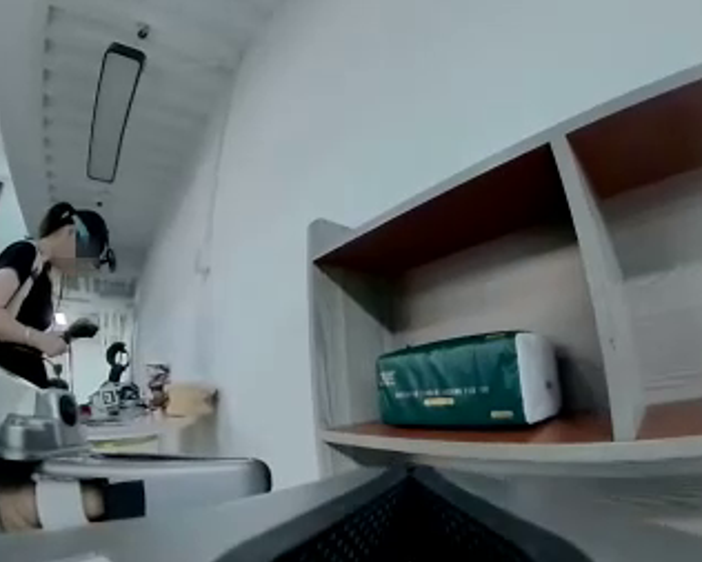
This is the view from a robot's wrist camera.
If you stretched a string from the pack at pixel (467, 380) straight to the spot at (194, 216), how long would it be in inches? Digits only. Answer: 68.5
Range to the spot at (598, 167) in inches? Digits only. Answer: 8.7
